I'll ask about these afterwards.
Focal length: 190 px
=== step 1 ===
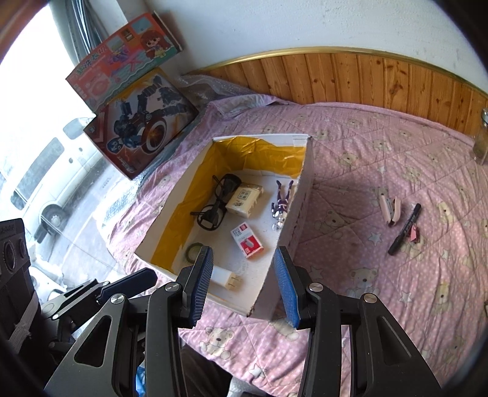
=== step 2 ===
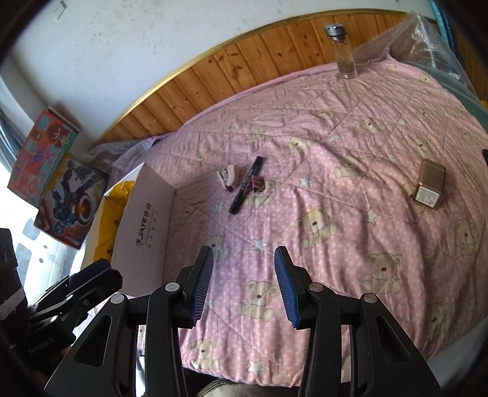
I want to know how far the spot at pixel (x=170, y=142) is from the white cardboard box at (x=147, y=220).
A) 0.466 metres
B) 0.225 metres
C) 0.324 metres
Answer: A
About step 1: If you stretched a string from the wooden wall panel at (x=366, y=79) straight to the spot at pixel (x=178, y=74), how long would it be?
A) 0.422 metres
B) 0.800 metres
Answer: B
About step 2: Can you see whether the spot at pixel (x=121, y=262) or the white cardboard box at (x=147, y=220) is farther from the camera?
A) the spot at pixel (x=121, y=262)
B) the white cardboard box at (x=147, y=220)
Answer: B
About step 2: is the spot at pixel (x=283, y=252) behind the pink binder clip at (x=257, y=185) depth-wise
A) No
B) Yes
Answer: A
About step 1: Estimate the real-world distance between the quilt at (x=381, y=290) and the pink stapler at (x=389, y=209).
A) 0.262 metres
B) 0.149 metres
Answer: B
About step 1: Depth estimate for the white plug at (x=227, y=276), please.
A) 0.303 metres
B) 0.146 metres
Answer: A
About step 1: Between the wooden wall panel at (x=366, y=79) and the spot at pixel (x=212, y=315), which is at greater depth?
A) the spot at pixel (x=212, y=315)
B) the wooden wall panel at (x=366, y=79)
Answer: B
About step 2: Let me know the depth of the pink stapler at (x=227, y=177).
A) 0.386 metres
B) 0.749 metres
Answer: A
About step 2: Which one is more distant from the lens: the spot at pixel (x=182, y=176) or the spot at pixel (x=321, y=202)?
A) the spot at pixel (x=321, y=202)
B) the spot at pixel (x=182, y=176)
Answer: B
